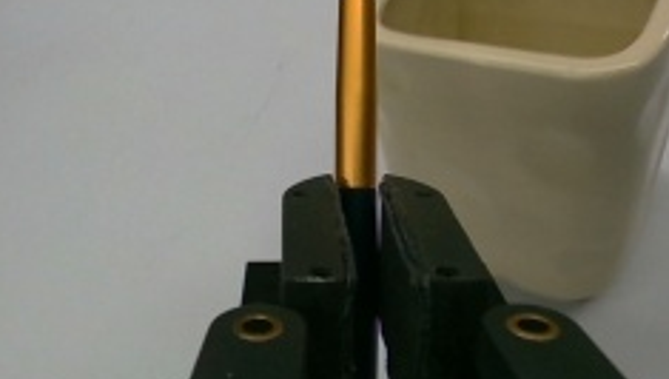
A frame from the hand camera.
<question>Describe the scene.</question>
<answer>A black two-fingered gripper holds a slim rod that is gold or orange at the far end and black nearer the gripper. To the right is a cream container with rounded corners and an open top. Both are seen against a plain, pale surface.</answer>
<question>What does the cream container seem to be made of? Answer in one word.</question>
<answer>Ceramic</answer>
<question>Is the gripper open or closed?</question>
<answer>Nearly closed, around a thin rod.</answer>
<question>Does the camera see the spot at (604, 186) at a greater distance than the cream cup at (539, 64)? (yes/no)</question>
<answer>yes</answer>
